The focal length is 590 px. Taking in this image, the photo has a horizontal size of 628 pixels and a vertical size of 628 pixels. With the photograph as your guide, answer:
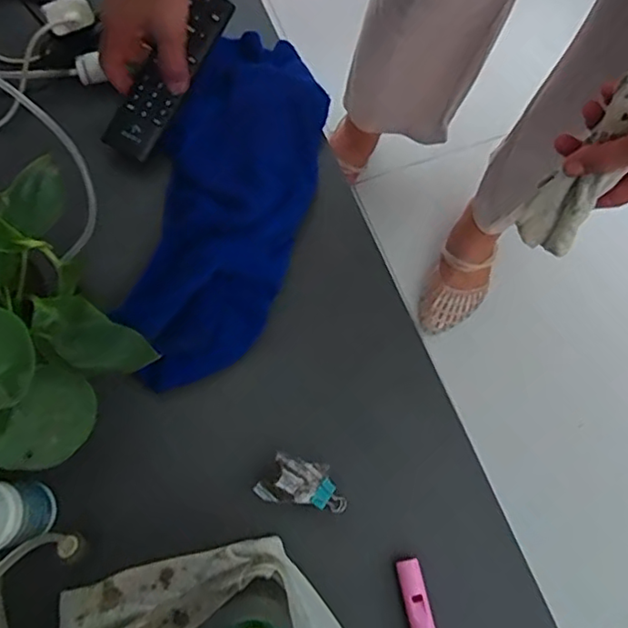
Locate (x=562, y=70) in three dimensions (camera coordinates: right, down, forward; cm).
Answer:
(28.0, -27.6, 65.3)

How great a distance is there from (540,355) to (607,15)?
99.9cm

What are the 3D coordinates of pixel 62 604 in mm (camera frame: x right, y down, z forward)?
(-172, 197, 414)

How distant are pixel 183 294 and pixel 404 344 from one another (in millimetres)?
201

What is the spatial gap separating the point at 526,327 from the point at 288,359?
1.11 meters

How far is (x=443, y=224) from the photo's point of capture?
107.9cm

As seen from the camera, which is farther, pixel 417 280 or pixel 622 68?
pixel 417 280

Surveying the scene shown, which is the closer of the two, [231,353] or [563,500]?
[231,353]

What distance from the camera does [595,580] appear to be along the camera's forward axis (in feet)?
3.35

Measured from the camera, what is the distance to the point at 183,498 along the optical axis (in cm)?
48.4

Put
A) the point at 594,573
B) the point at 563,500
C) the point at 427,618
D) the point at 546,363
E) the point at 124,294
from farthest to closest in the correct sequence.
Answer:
the point at 546,363
the point at 563,500
the point at 594,573
the point at 124,294
the point at 427,618

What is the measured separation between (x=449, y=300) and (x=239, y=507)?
54.9 centimetres

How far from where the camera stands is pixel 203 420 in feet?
1.65

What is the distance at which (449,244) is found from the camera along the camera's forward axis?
3.042 feet

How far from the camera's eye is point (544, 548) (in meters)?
1.12

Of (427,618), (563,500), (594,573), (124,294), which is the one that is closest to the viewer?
(427,618)

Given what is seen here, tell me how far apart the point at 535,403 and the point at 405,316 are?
97.2cm

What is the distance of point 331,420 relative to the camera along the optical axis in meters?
0.53

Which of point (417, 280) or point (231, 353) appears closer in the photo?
point (231, 353)

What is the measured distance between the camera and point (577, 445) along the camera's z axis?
1273mm

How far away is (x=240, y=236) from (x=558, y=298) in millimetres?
1239

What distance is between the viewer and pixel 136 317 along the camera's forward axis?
437mm

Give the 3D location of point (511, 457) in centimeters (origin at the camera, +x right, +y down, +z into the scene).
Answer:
(42.1, 30.4, 129.3)
